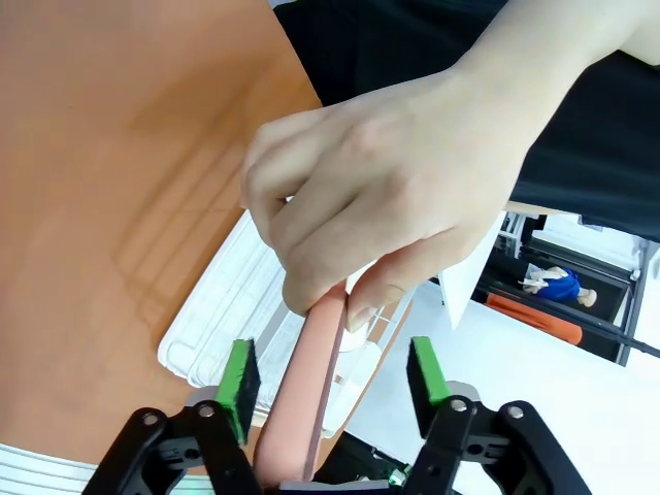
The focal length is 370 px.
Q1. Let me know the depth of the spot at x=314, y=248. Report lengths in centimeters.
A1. 16.6cm

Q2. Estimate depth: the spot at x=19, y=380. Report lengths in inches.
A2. 10.6in

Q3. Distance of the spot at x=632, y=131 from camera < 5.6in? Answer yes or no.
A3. no

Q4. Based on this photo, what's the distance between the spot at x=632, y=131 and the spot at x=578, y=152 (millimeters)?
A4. 80mm

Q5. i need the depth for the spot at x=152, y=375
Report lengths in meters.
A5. 0.415m

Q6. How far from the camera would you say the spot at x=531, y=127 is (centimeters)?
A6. 16.7cm

